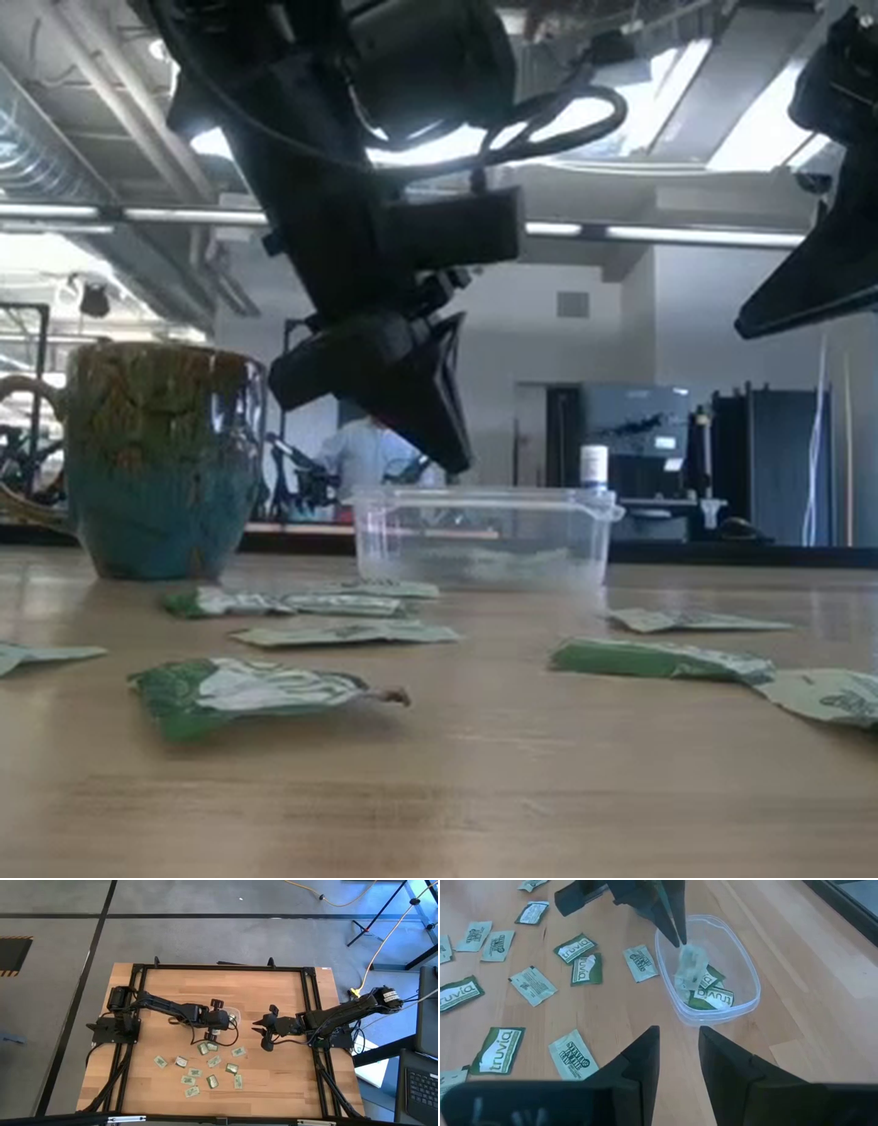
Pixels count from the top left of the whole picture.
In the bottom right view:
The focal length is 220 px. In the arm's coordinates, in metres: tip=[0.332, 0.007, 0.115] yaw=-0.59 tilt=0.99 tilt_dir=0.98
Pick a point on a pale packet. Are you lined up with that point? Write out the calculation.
Pale packet: pixel (688, 963)
Going straight down, the gripper lands at: (671, 1099)
Gap right in the image ≈ 0.025 m
Gap up in the image ≈ 0.160 m
Image right, in the arm's axes = (cos(yaw), sin(yaw)) = (cos(-0.59), sin(-0.59)) = (0.831, -0.556)
Image up, in the arm's axes = (-sin(yaw), cos(yaw)) = (0.556, 0.831)
Move = gap right × image right + gap up × image up = 0.025 × (0.831, -0.556) + 0.160 × (0.556, 0.831) = (0.110, 0.119) m
Target = tip + move = (0.332, 0.007) + (0.110, 0.119) = (0.442, 0.126) m
Distance to move = √(0.110² + 0.119²) = 0.162 m
Lined up (within 0.02 m)? 0.162 ≥ 0.02, so no
